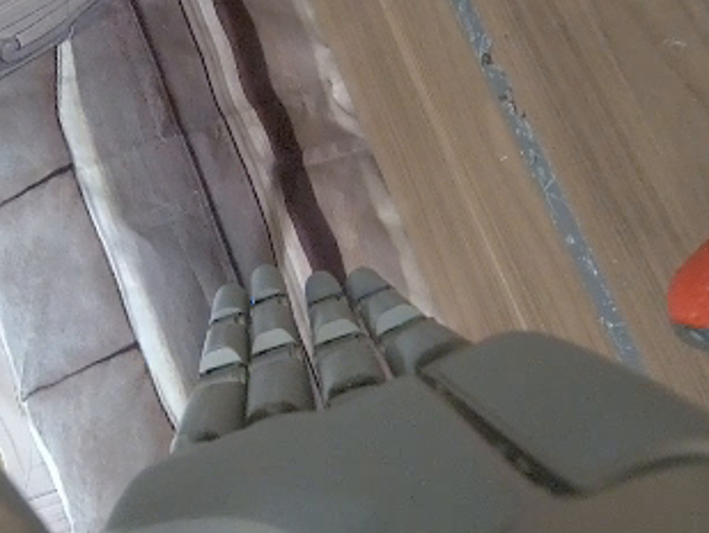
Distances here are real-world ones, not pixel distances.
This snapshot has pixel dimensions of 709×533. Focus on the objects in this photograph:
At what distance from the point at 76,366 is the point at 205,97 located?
29.5 centimetres

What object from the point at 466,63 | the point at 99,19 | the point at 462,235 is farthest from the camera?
the point at 99,19

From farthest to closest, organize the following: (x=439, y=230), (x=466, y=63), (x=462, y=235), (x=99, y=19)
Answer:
1. (x=99, y=19)
2. (x=439, y=230)
3. (x=462, y=235)
4. (x=466, y=63)

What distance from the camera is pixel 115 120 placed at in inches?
19.79

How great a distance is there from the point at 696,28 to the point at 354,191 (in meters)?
0.390

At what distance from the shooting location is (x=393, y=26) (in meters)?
0.423

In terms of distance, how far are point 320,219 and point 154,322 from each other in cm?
20.1

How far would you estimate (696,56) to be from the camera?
8.32 inches

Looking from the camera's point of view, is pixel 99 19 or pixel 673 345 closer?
pixel 673 345

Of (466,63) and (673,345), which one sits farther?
(466,63)

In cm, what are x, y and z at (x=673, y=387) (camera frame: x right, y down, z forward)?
(14.1, 5.2, 28.2)

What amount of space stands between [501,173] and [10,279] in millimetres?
470

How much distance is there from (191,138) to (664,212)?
16.26 inches

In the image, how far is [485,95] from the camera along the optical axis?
33.9 centimetres

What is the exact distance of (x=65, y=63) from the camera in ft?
1.682

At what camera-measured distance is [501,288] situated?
40.9cm

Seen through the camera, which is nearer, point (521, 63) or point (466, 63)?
point (521, 63)

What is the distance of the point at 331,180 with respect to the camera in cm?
57.5

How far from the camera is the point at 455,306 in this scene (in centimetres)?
50.9

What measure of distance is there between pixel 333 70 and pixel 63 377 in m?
0.430

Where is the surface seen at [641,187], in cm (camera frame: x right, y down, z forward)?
(11.4, -2.9, 25.5)

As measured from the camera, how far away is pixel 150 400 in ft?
1.561

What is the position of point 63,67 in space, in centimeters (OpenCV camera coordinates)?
(-31.6, -20.2, 51.1)
